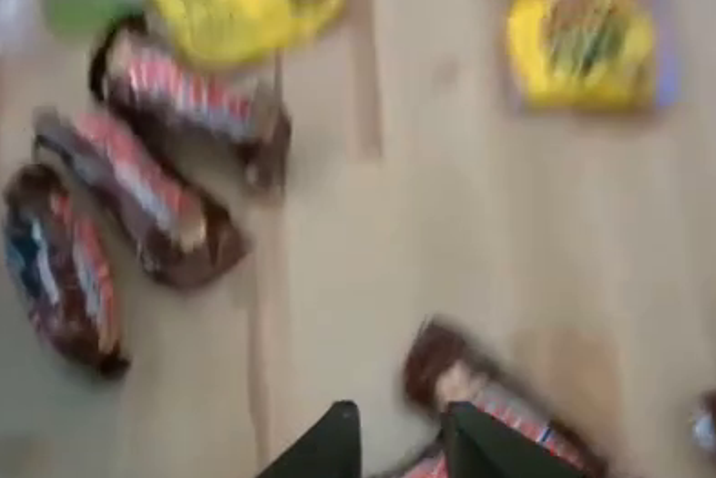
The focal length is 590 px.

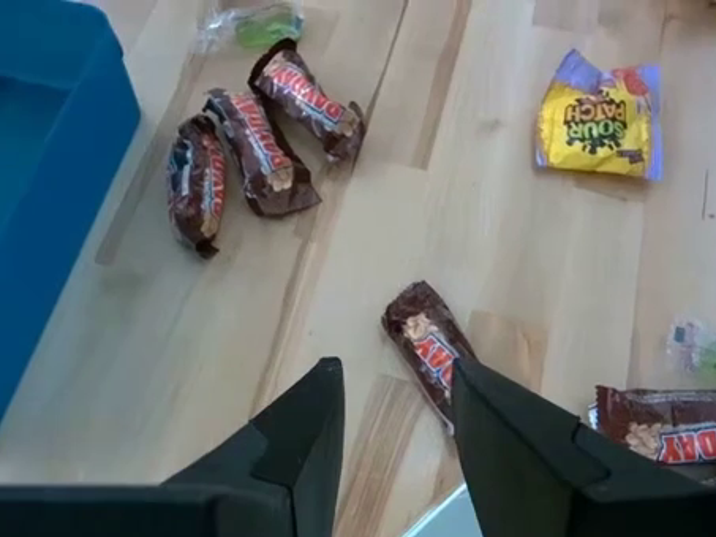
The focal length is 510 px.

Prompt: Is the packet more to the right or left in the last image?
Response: Right

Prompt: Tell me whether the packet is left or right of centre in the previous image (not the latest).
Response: Left

